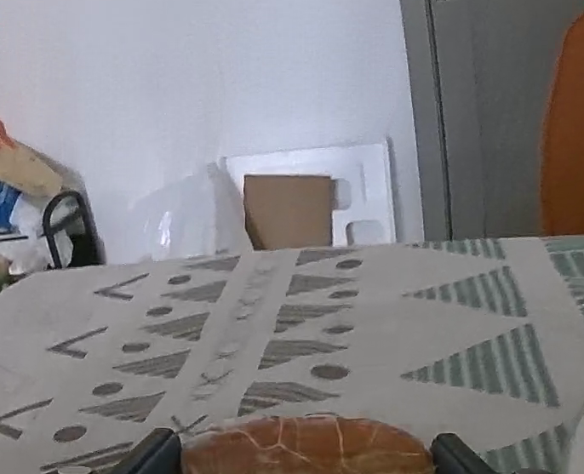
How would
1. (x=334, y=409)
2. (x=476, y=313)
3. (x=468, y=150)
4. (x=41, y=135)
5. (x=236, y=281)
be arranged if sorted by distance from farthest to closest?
(x=41, y=135) > (x=468, y=150) > (x=236, y=281) > (x=476, y=313) > (x=334, y=409)

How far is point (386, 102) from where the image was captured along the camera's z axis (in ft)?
5.350

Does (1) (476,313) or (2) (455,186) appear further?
(2) (455,186)

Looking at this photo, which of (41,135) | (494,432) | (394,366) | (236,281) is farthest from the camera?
(41,135)

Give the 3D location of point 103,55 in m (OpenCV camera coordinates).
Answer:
(-0.549, -0.536, 1.756)

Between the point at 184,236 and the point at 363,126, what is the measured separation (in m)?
0.554

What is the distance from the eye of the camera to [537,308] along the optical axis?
34.6cm

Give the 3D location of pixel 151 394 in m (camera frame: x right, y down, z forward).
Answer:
(-0.076, 0.083, 0.328)

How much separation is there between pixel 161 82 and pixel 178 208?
1.230 feet

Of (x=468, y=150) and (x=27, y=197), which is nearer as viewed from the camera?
(x=468, y=150)

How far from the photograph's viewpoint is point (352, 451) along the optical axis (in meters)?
0.121

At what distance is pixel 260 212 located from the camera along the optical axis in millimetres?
1752

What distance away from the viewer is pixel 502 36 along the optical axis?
1.487 meters

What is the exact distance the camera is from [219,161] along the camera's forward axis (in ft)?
5.888

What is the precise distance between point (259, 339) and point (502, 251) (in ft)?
0.609

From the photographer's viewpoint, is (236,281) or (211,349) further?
(236,281)

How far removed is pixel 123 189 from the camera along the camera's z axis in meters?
1.895

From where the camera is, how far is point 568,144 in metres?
0.592

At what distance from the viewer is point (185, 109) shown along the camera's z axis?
176.3 cm

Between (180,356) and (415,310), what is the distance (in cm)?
14.1

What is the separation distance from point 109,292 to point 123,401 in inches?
6.73

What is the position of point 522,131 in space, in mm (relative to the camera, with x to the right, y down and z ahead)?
(592, -281, 1560)

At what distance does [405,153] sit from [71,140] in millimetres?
1003
